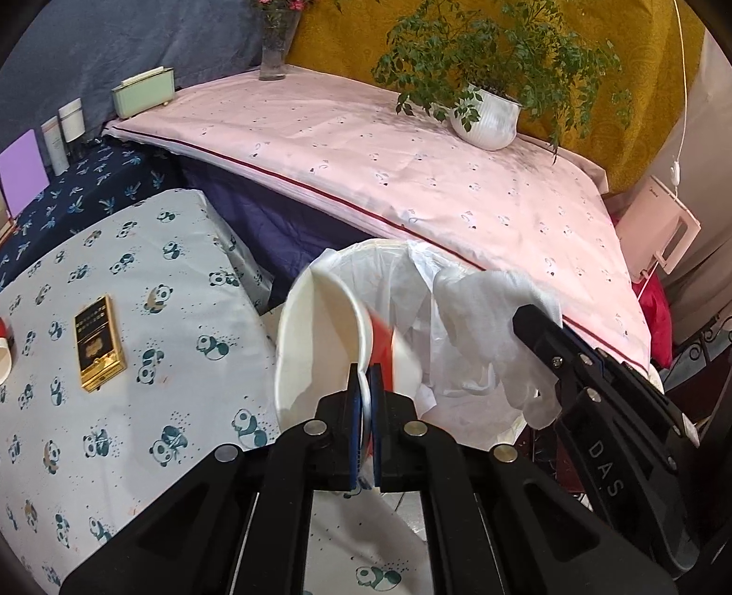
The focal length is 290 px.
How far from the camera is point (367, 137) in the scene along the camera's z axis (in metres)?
0.465

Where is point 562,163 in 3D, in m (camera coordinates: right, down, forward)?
(0.571, -0.389, 0.628)

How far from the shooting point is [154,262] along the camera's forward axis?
0.869 feet

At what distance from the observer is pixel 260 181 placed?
0.365 meters

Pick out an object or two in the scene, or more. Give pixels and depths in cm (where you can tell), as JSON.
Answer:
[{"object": "gold box", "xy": [97, 343]}, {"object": "flower vase", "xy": [273, 52]}, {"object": "potted plant", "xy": [489, 115], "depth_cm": 47.9}, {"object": "white bag", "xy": [412, 277], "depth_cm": 33.8}, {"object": "panda-print table", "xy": [130, 437]}, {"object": "green box", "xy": [144, 92]}]

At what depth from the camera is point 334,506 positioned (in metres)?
0.164

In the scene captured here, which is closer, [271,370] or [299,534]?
[299,534]

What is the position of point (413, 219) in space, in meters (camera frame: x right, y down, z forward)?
(0.054, -0.089, 0.318)

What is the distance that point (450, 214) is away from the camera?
1.122 feet

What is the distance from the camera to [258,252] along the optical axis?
0.733 m

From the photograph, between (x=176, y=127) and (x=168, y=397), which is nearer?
(x=168, y=397)

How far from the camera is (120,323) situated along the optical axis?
213mm

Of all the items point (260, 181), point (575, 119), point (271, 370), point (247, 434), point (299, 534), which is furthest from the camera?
point (575, 119)

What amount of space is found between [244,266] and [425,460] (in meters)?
0.554

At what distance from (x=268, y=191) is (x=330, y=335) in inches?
21.32

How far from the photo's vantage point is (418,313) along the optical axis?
14.67 inches

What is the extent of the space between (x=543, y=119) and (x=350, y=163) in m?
0.675

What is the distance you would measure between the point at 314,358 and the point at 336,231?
0.469 meters
